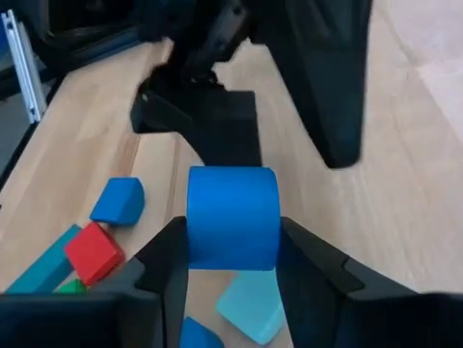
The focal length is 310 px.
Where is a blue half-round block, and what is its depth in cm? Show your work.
Pixel: (233, 198)
Opposite edges: (232, 269), (234, 168)
Size in pixels = sqrt((234 - 232)**2 + (269 - 168)**2) = 101 px
True size ~ 3.6 cm
Distance from the camera = focal length * true size / size in pixels = 310 * 3.6 / 101 = 11.0 cm
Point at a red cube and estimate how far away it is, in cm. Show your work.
Pixel: (95, 252)
Opposite edges: (75, 269), (111, 237)
Size in pixels = sqrt((111 - 75)**2 + (269 - 237)**2) = 48 px
True size ~ 3.2 cm
Distance from the camera = focal length * true size / size in pixels = 310 * 3.2 / 48 = 20.7 cm
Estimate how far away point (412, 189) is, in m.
0.18
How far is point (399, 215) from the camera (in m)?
0.17
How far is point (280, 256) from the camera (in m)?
0.10
